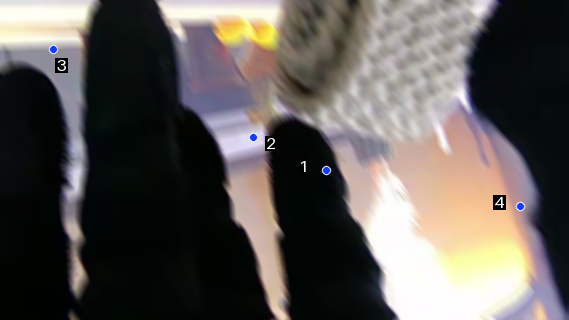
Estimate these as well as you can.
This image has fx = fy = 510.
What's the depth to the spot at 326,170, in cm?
~13.1 cm

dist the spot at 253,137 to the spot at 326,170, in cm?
~42.6 cm

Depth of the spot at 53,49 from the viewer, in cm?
~41.0 cm

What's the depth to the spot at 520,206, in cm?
~101.3 cm

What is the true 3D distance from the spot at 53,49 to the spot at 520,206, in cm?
~89.1 cm

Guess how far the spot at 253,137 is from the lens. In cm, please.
~55.3 cm

